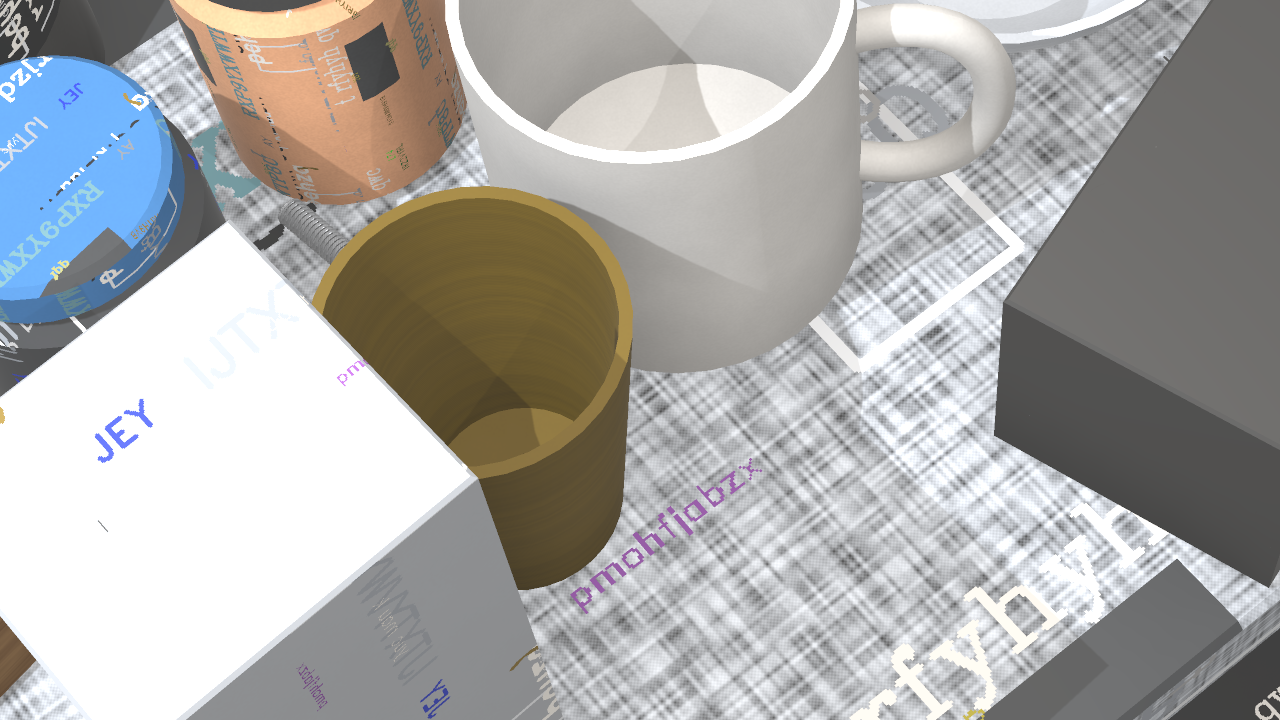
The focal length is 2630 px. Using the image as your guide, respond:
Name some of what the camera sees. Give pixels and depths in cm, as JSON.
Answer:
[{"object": "mug", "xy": [732, 200], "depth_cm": 58.4}]

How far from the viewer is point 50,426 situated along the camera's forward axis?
1.475ft

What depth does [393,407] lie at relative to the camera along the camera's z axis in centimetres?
44.5

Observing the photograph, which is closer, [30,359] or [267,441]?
[267,441]

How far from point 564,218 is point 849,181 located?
0.086m

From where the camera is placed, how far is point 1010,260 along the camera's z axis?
659mm

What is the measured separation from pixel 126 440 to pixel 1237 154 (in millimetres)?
267

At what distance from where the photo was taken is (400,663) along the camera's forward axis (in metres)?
0.469

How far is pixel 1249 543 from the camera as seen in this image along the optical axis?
1.968 feet

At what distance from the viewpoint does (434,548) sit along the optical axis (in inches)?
17.56

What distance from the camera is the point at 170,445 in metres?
0.446

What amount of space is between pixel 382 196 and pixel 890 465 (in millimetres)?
150

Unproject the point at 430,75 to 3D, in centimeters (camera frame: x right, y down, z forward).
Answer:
(-5.2, -7.1, 65.3)

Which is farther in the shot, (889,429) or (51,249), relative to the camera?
(889,429)

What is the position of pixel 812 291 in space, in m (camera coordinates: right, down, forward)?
(0.042, -0.017, 0.644)

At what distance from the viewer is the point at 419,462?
1.444 feet

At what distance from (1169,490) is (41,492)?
273 millimetres
